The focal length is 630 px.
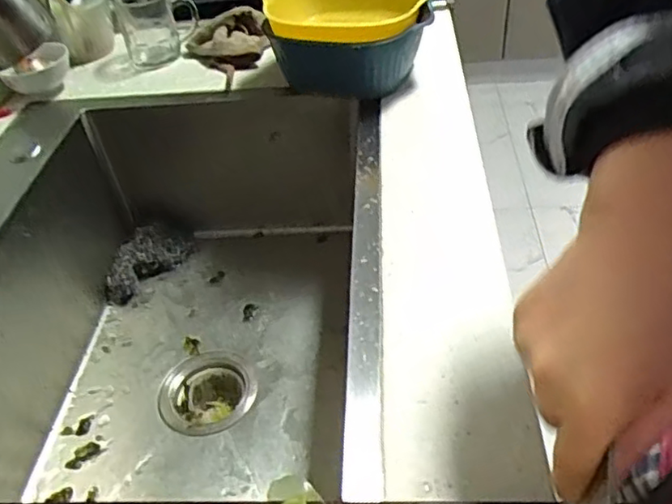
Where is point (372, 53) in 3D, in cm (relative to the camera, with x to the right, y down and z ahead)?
(3.8, -20.3, 64.5)

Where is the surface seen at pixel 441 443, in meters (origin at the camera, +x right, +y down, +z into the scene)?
(0.065, 0.117, 0.384)

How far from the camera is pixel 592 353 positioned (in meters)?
0.234

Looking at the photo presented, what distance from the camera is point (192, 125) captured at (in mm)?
782

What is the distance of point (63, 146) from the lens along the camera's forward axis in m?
0.722

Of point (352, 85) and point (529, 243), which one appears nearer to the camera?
point (352, 85)

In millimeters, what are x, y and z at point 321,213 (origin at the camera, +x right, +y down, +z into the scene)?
(-23, -60, 975)

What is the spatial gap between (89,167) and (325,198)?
1.110 feet

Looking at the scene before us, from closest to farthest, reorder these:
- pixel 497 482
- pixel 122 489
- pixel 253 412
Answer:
1. pixel 497 482
2. pixel 122 489
3. pixel 253 412

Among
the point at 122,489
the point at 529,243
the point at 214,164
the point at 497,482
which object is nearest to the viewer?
the point at 497,482

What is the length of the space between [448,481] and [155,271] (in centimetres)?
54.6

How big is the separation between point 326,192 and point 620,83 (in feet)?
2.262

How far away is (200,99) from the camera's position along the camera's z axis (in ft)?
2.489

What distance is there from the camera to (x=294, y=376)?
2.206 feet

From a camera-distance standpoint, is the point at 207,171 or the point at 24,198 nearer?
the point at 24,198

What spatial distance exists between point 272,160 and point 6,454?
1.552 ft

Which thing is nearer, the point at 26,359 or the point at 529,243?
the point at 26,359

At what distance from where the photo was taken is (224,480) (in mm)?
594

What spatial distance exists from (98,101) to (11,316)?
12.38 inches

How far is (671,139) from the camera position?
24.7 centimetres

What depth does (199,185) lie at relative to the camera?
89.0 cm

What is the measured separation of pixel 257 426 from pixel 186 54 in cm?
50.0

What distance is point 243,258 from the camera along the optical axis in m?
0.822
